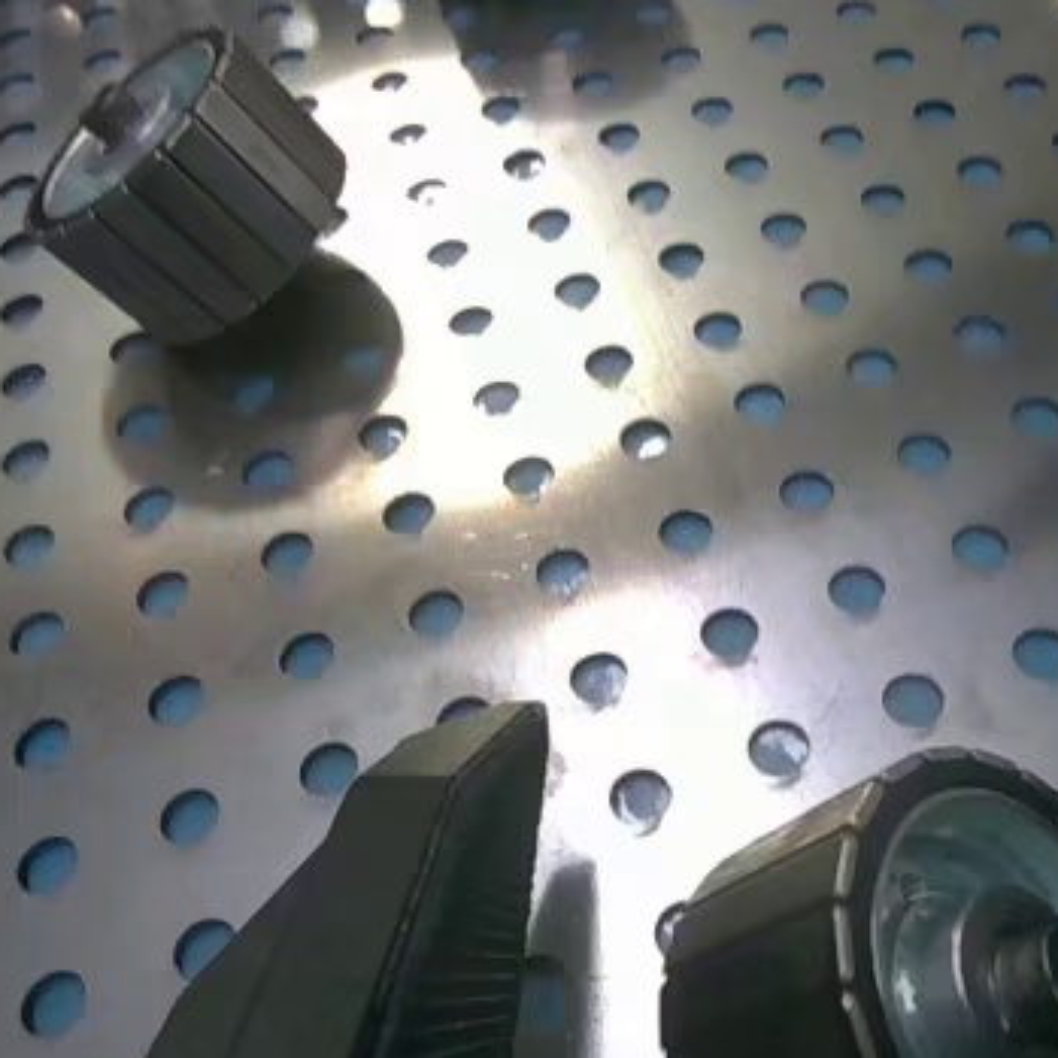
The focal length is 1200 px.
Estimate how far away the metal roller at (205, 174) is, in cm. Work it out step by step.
Real size ≈ 3.4 cm
Edges: (94, 285), (287, 93)
Size in the image = √((287 - 94)² + (285 - 93)²) = 272 px
Distance from the camera = focal length × real size / size in the image = 1200 × 3.4 / 272 = 15.0 cm
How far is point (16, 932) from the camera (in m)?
0.114
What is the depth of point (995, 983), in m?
0.079
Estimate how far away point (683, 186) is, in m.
0.165
